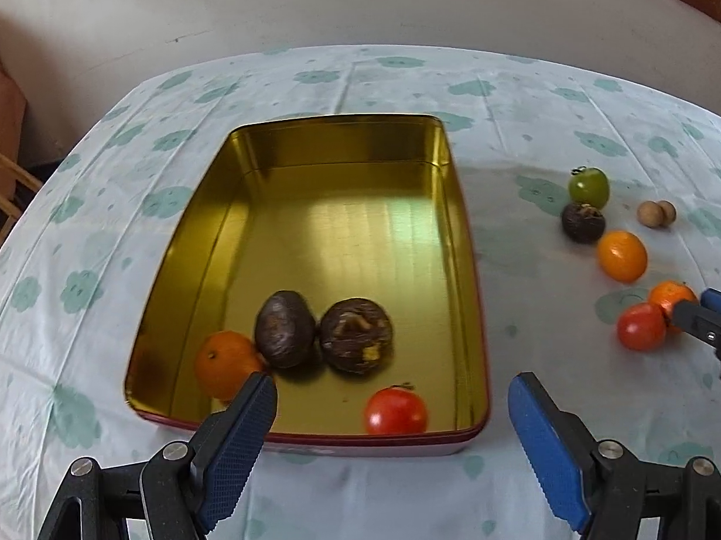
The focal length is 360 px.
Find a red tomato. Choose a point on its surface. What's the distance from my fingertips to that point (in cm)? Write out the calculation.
Where the fingertips would meet: pixel (391, 375), depth ~ 13.1 cm
Red tomato: pixel (396, 412), depth ~ 15.2 cm
Forward = object depth - fingertip depth = 15.2 - 13.1 = 2.1 cm
Right of the fingertips ~ 0.2 cm
Down from the fingertips ~ 2.3 cm
Straight-line distance = sqrt(forward**2 + right**2 + down**2) = sqrt(2.1**2 + 0.2**2 + 2.3**2) = 3.1 cm
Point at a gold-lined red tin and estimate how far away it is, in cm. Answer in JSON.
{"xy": [465, 258], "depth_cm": 18.7}
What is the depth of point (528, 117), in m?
0.354
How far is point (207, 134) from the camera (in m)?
0.343
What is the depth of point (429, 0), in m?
0.723
